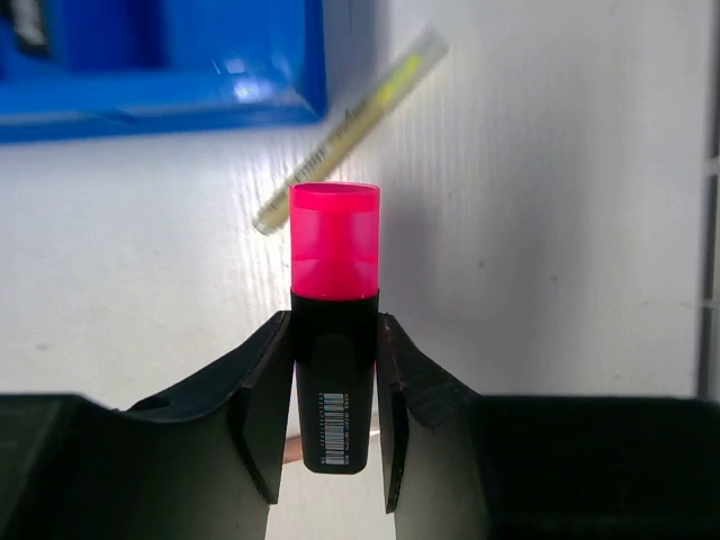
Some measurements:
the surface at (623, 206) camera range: 203mm
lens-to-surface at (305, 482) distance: 243mm
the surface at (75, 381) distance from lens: 245mm
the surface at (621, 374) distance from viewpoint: 216mm
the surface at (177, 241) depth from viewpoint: 225mm
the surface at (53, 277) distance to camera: 235mm
